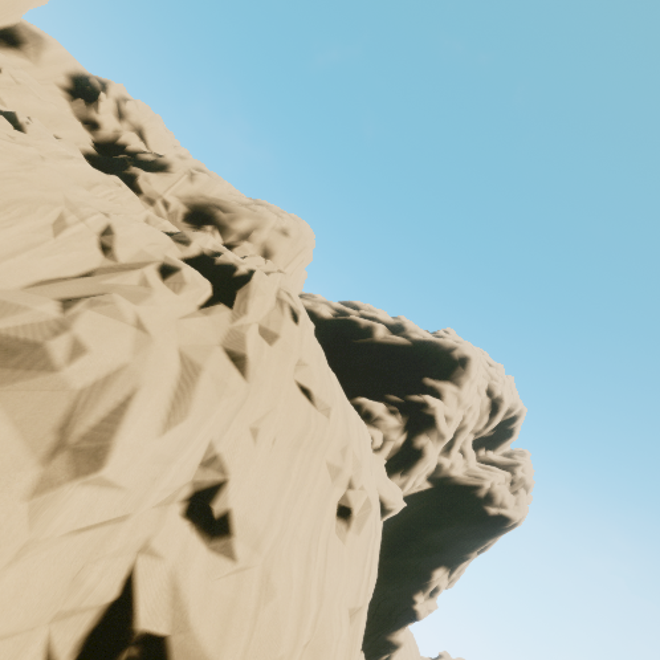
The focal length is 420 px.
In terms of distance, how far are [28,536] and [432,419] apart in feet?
88.7

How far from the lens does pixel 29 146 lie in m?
13.6

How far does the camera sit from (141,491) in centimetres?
795

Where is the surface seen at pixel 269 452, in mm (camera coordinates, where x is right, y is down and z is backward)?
(-1553, 3147, -11075)

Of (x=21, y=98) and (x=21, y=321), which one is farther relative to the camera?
(x=21, y=98)

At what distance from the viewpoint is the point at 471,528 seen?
37.3 meters

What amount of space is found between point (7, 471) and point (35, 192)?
336 inches

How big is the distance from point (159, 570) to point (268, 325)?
6977 mm

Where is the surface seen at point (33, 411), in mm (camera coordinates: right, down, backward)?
(-5023, 1371, -7309)

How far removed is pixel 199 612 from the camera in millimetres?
8924

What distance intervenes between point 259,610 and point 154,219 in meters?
15.6

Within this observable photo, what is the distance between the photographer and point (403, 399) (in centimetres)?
3049

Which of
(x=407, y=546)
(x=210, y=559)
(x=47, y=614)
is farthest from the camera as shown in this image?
(x=407, y=546)

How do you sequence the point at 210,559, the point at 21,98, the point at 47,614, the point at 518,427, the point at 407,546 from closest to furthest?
1. the point at 47,614
2. the point at 210,559
3. the point at 21,98
4. the point at 407,546
5. the point at 518,427

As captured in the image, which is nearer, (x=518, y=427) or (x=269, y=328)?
(x=269, y=328)

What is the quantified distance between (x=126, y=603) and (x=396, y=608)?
39.3 m

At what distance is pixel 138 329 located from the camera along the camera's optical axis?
993 centimetres

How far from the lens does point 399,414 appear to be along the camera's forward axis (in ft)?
95.4

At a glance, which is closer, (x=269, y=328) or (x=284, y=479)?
(x=284, y=479)

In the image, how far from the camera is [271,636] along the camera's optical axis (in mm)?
9811

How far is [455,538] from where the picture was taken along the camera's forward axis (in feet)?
125

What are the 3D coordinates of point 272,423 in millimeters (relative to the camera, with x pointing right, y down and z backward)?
(-1493, 2408, -11112)

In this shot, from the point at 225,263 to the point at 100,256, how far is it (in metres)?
4.52
